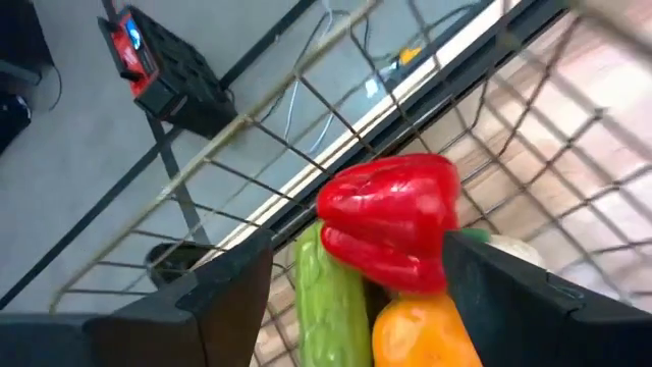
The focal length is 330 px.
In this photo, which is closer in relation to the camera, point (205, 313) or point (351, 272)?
point (205, 313)

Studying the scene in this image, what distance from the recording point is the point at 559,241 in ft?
0.619

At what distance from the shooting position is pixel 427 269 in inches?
6.00

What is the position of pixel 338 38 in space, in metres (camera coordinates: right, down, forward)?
(0.004, -0.063, 0.139)

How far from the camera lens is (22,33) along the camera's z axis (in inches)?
88.25

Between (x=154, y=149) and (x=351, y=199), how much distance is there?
5.490 ft

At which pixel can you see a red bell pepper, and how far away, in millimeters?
(392,218), 152 millimeters

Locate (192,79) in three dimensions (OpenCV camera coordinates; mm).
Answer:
(-523, -411, 1255)

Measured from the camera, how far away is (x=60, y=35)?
7.280ft

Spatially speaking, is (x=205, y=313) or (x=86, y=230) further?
(x=86, y=230)

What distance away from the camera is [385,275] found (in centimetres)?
16.3

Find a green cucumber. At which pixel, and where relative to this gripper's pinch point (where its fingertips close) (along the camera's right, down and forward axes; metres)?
[328, 300], offset (-0.010, 0.047, 0.081)

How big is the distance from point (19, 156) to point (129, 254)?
135.8cm

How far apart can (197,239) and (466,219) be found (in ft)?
4.441

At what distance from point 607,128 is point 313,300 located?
7.81 inches

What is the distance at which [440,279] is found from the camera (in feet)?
0.503

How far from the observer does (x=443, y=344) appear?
0.157 m

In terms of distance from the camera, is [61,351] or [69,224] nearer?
[61,351]

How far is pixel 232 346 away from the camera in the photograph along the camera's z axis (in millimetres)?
74
